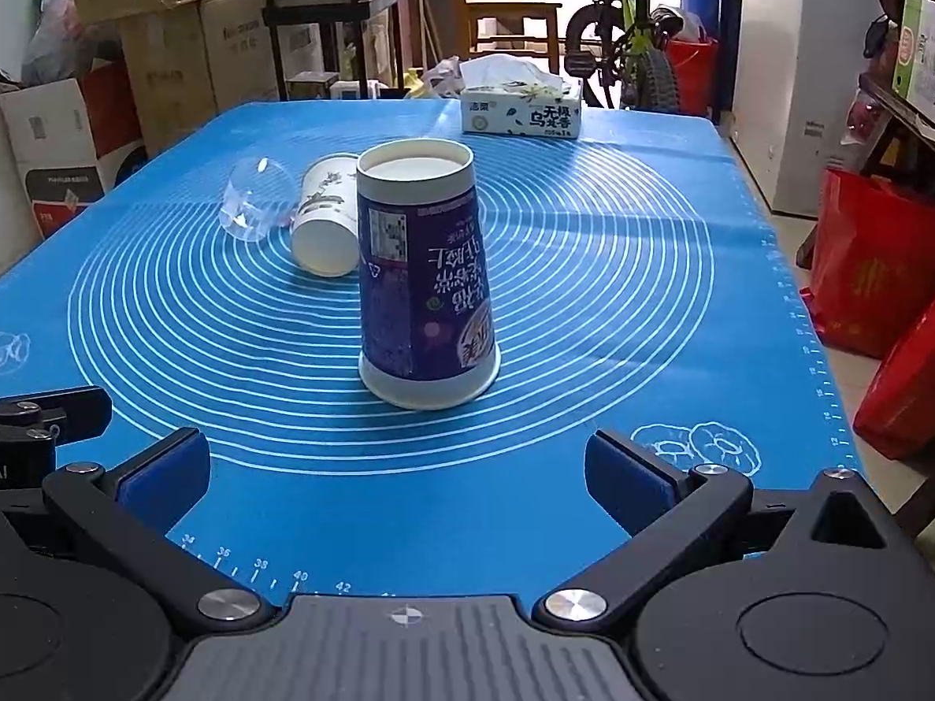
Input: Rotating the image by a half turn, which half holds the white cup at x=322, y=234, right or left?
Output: Right.
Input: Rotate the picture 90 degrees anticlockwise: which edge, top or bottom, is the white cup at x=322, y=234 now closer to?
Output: Bottom.
